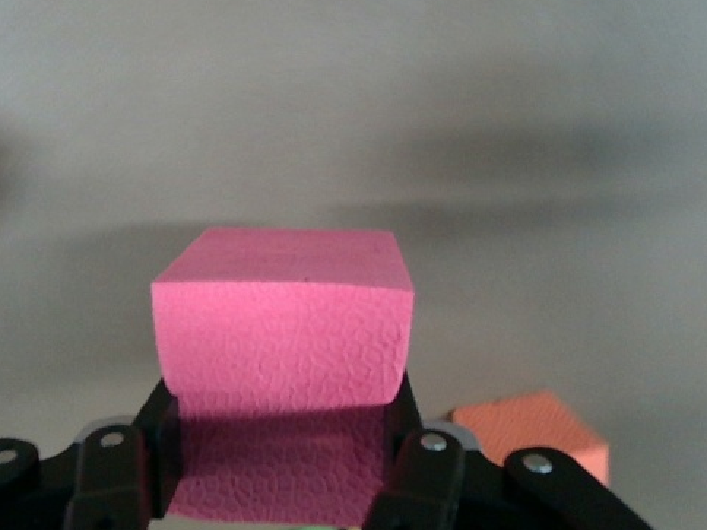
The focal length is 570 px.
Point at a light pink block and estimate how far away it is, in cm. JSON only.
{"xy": [284, 323], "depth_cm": 12.9}
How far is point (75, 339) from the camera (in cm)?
29.5
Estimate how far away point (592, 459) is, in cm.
28.7
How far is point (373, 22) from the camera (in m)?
0.295
